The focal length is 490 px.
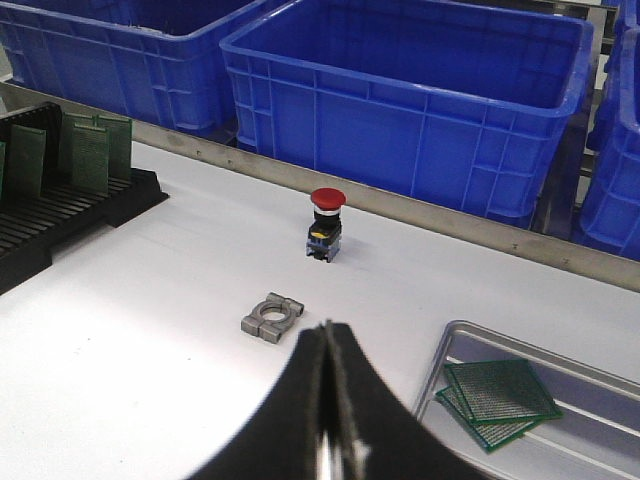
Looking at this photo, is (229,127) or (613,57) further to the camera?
(229,127)

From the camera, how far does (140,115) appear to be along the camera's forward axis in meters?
0.75

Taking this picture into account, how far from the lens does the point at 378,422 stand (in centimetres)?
7.5

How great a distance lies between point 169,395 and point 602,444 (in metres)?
0.33

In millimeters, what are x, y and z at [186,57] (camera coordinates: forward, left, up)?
(648, 181, 226)

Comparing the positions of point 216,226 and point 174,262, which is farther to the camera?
point 216,226

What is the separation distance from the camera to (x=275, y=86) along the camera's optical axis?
0.61 metres

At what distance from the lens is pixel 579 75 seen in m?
0.53

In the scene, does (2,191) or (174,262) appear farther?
(2,191)

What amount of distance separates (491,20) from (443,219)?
1.055 feet

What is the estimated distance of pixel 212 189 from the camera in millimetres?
659

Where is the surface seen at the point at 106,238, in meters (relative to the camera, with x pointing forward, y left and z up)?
(0.551, 0.244, -0.010)

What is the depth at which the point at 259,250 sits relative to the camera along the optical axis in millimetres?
550

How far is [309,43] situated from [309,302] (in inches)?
18.90

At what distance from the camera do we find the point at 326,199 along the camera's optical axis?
1.675ft

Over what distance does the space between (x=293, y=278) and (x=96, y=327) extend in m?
0.19

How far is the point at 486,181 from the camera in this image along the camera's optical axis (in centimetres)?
55.1
